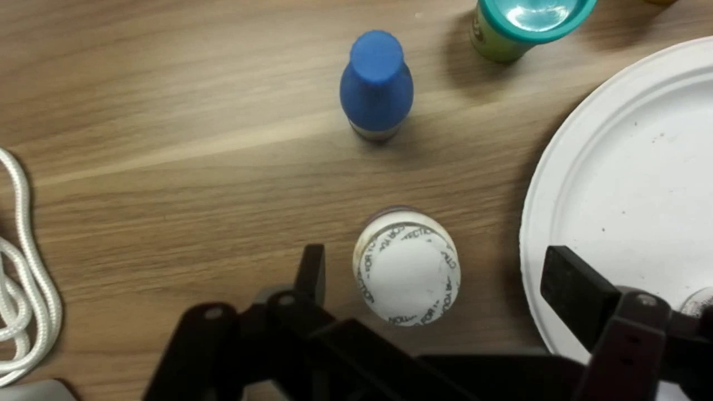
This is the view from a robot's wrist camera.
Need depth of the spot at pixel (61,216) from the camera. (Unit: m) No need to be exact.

I'd estimate 0.25 m.

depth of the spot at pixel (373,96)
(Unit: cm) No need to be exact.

Depth: 15 cm.

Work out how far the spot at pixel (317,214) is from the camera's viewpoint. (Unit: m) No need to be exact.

The camera is 0.24 m from the spot at pixel (317,214).

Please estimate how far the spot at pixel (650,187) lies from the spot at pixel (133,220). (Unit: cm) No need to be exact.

It comes to 30 cm.

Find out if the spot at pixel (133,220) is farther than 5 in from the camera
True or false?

True.

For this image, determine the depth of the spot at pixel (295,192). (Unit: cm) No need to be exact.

It's roughly 24 cm from the lens.

